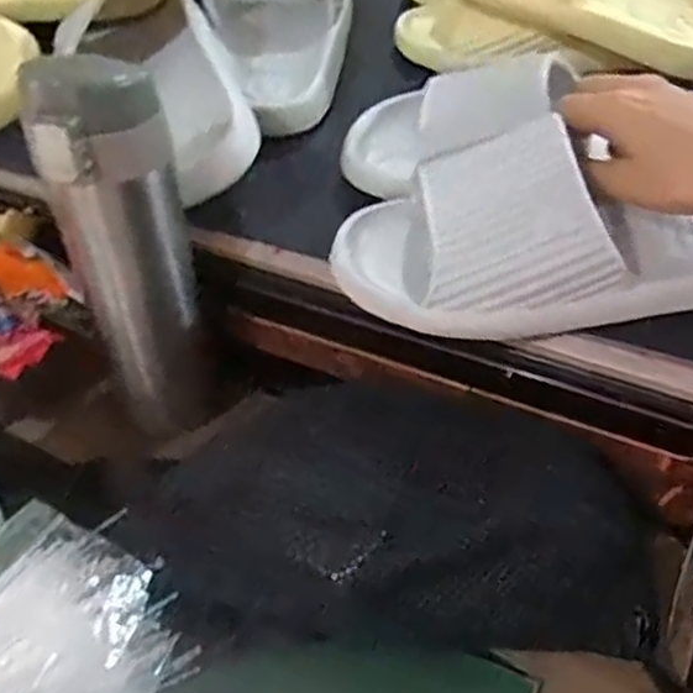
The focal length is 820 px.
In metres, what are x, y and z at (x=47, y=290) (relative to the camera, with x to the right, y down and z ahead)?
(-0.166, -0.030, 0.510)

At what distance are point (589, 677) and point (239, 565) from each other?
0.635 feet

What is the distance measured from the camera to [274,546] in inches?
17.67

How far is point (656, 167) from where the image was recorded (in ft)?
1.359

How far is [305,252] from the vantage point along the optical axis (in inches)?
20.23

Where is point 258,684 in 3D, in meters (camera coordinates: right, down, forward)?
(-0.042, 0.171, 0.414)

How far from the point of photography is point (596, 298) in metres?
0.413

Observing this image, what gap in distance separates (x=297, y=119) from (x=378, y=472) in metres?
0.258

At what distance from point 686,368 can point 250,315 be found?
279 mm

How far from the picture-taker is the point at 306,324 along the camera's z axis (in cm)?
52.9

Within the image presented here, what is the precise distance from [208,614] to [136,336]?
170 millimetres

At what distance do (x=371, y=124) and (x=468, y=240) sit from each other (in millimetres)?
157

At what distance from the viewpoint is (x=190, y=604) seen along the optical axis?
1.437 feet

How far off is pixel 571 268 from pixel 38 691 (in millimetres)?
326

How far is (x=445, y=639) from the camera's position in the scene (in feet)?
1.367

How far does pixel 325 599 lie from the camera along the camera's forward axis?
43.0 centimetres

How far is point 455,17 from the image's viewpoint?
699 millimetres

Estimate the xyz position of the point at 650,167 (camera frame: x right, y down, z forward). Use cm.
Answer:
(16.0, -9.4, 41.7)
